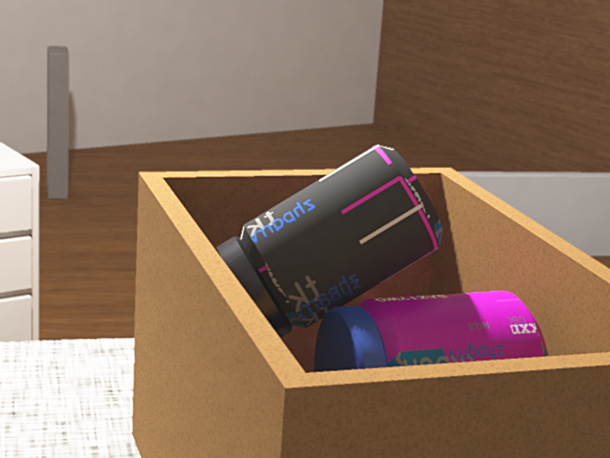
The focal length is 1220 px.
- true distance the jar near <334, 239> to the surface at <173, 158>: 11.6 ft
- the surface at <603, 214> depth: 11.0 ft
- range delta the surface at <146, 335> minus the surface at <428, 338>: 0.4 ft
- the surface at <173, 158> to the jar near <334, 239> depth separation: 11.4 ft
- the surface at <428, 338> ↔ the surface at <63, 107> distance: 9.9 ft
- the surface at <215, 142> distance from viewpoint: 14.3 ft
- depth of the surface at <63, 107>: 11.4 ft
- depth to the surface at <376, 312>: 2.0 ft
